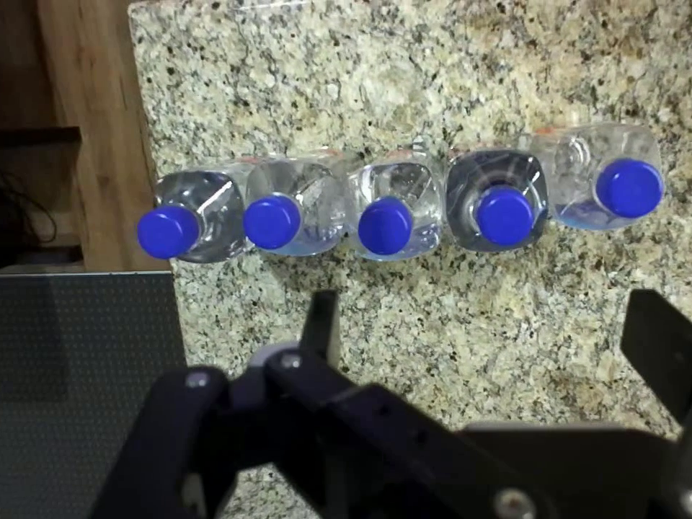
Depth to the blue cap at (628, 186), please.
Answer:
Roughly 272 millimeters.
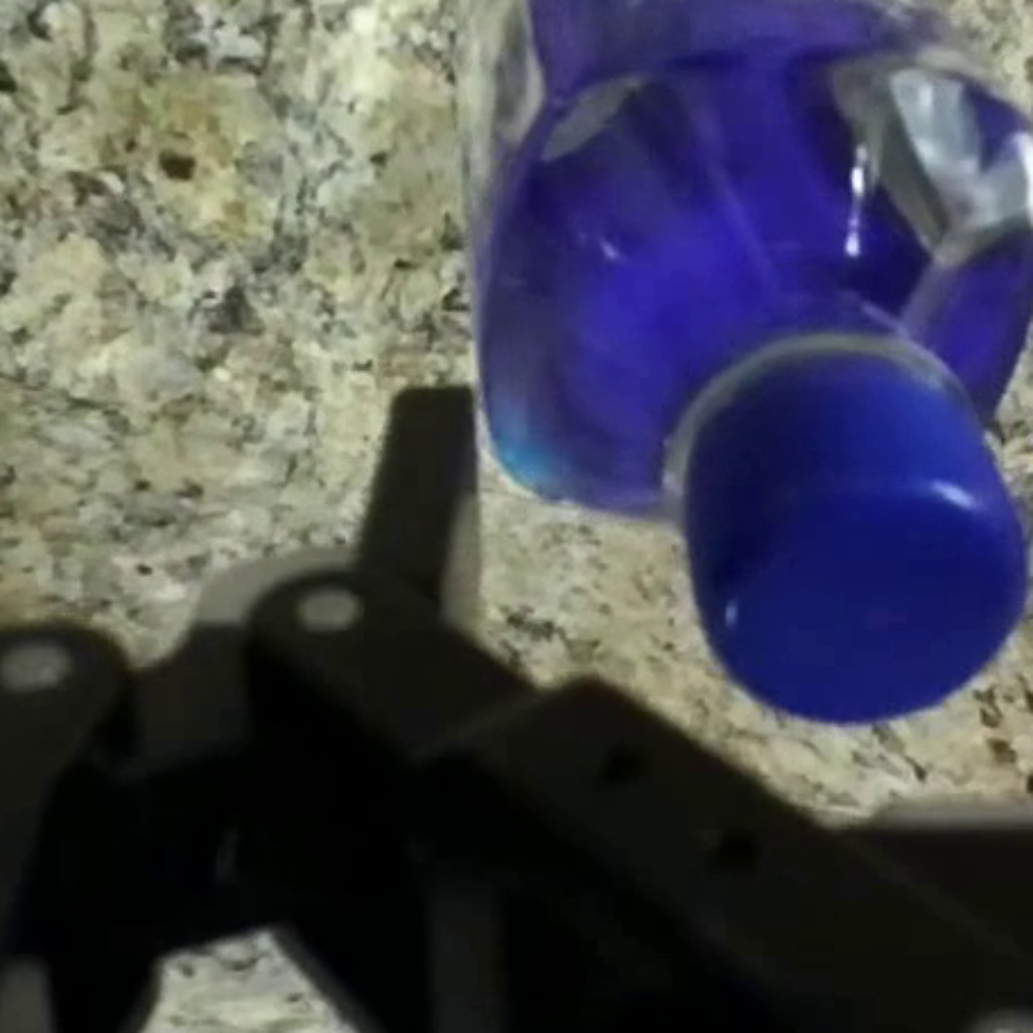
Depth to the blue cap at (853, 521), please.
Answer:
Roughly 141 millimeters.
